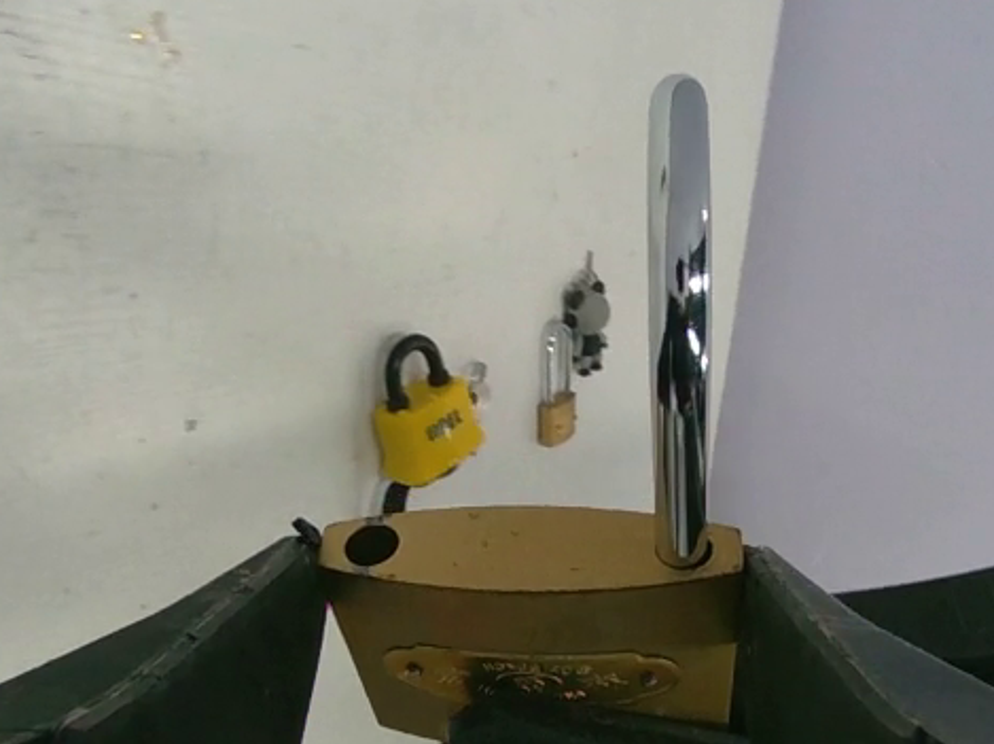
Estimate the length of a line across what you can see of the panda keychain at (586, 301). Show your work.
Real span: about 7.2 cm
Opposite edges: (586, 257), (586, 376)
Span in pixels = 376 - 257 = 119 px
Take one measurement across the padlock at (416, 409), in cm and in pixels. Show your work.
Real span: about 4.7 cm
Opposite edges: (373, 417), (471, 401)
Span in pixels = sqrt((471 - 373)^2 + (417 - 401)^2) = 99 px
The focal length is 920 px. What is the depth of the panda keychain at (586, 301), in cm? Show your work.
Depth = focal length * real span / span in pixels = 920 * 7.2 / 119 = 55.7 cm
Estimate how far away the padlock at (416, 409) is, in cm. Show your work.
Depth = focal length * real span / span in pixels = 920 * 4.7 / 99 = 43.7 cm
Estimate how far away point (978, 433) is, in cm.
77.9
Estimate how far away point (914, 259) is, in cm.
77.5
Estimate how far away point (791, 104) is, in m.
0.797
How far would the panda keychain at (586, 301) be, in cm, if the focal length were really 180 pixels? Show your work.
Depth = focal length * real span / span in pixels = 180 * 7.2 / 119 = 10.9 cm
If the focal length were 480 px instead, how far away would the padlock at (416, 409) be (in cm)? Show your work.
Depth = focal length * real span / span in pixels = 480 * 4.7 / 99 = 22.8 cm
